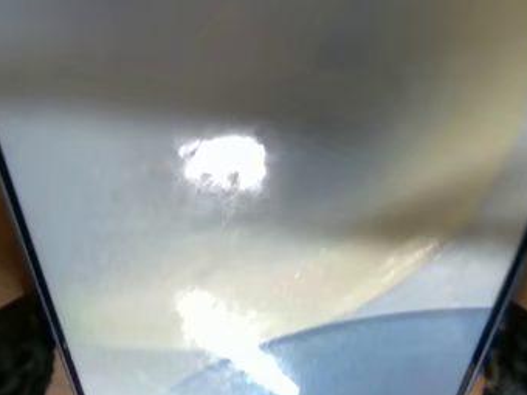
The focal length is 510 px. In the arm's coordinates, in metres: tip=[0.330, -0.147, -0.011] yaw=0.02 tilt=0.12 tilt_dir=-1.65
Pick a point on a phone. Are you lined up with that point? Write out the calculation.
Phone: pixel (281, 48)
Going straight down, the gripper lands at: (265, 321)
Gap right in the image: about 0.002 m
Gap up in the image: about 0.056 m
Image right, in the arm's axes = (cos(yaw), sin(yaw)) = (cos(0.02), sin(0.02)) = (1.000, 0.020)
Image up, in the arm's axes = (-sin(yaw), cos(yaw)) = (-0.020, 1.000)
Move = gap right * image right + gap up * image up = 0.002 * (1.000, 0.020) + 0.056 * (-0.020, 1.000) = (0.001, 0.056) m
Goal = tip + move = (0.330, -0.147) + (0.001, 0.056) = (0.331, -0.091) m
Distance to move = sqrt(0.001^2 + 0.056^2) = 0.056 m
Lined up (within 0.02 m)? 0.056 >= 0.02, so no
